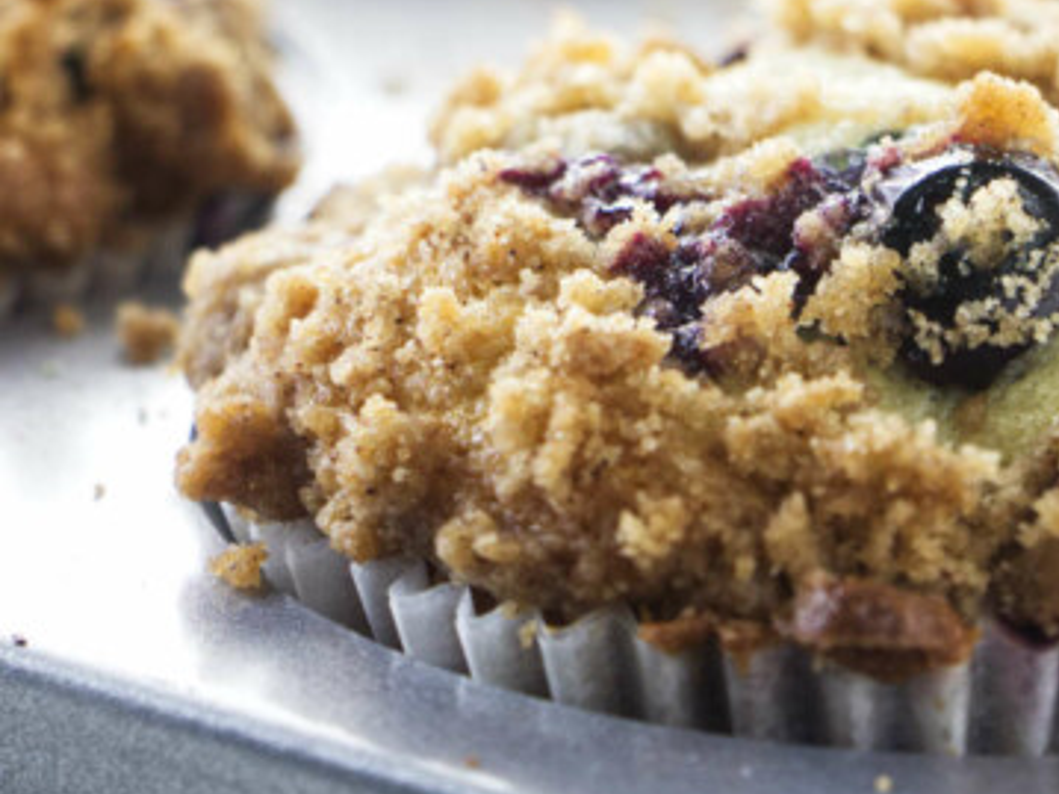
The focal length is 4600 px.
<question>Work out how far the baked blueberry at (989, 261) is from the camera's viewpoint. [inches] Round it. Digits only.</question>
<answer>8</answer>
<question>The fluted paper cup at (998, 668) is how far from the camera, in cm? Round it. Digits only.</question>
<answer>20</answer>
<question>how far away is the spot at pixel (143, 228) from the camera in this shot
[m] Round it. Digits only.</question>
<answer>0.25</answer>
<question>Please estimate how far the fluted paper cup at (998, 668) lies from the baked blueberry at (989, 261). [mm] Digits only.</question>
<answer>19</answer>
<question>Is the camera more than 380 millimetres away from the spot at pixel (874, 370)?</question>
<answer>No.</answer>
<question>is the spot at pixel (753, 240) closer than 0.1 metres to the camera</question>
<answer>No.</answer>
